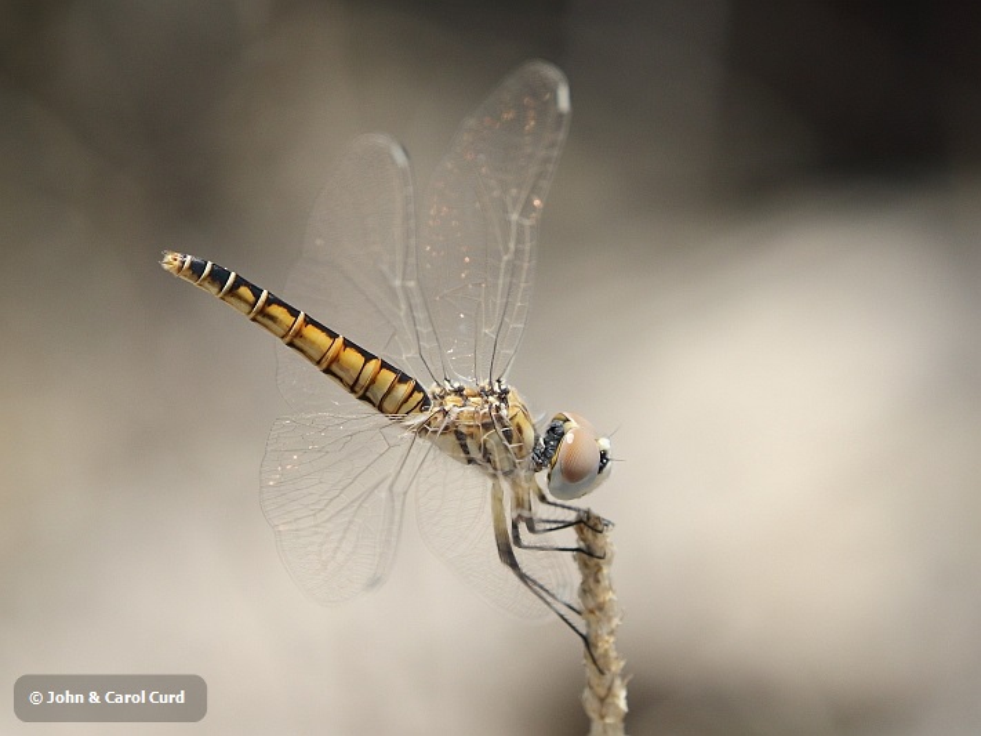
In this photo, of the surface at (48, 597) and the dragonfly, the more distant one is the surface at (48, 597).
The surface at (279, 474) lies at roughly 0.087 m from the camera.
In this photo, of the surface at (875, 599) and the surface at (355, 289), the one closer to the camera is the surface at (355, 289).
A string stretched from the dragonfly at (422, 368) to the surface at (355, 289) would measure 0.009 m.
